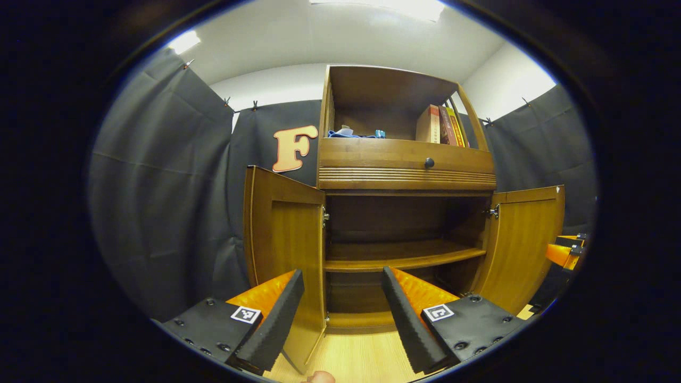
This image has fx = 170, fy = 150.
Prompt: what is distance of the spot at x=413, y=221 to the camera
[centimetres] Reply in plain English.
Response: From the viewpoint of this photo, the spot at x=413, y=221 is 30.1 centimeters away.

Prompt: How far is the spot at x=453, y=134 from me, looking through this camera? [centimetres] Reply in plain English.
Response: The camera depth at the spot at x=453, y=134 is 17.8 centimeters.

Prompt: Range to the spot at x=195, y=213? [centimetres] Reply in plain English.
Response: The distance between the lens and the spot at x=195, y=213 is 26.7 centimeters.

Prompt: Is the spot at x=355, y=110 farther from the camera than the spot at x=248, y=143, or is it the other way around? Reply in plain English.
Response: Measured from the camera, the farther of the spot at x=355, y=110 and the spot at x=248, y=143 is the spot at x=248, y=143.

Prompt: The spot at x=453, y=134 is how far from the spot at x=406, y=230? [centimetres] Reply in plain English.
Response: The direct distance between the spot at x=406, y=230 and the spot at x=453, y=134 works out to 21.0 centimeters.

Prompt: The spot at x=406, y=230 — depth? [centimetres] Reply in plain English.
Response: From the lens, the spot at x=406, y=230 is about 30.1 centimeters away.

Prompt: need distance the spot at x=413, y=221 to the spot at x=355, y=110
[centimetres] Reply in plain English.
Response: The distance of the spot at x=413, y=221 from the spot at x=355, y=110 is about 26.5 centimeters.

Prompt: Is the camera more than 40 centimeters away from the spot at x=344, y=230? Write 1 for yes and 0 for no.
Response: 0

